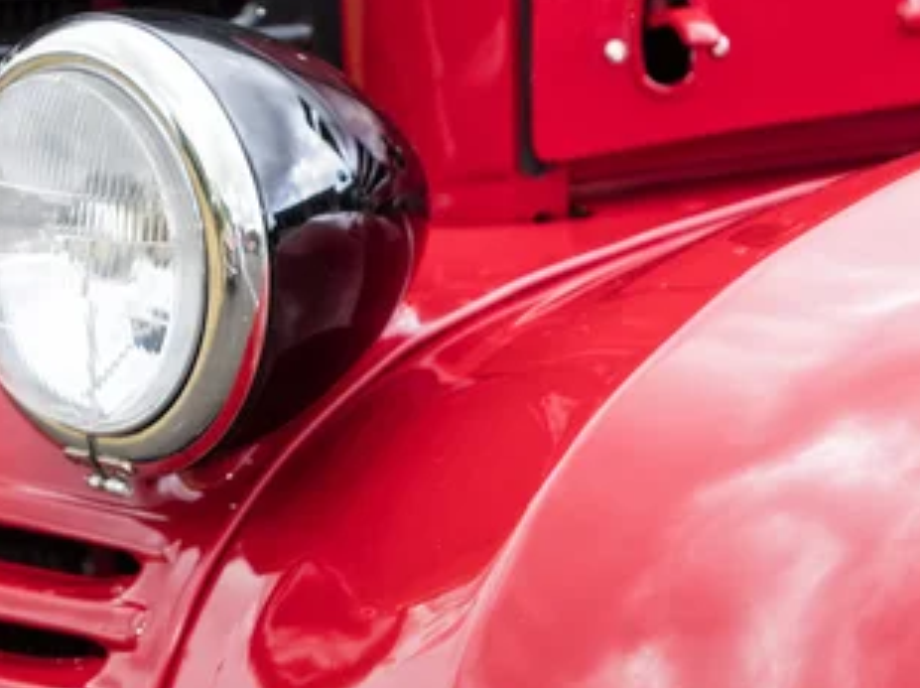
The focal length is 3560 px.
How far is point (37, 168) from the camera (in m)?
1.687
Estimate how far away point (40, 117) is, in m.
1.687
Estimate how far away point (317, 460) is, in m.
1.744
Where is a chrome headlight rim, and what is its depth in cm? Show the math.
Location: (218, 224)
Endpoints: (135, 22), (212, 445)
Apparent size = √((212 − 135)² + (445 − 22)²) = 430 px
Real size ≈ 20.0 cm
Distance from the camera = focal length × real size / apparent size = 3560 × 20.0 / 430 = 165.6 cm
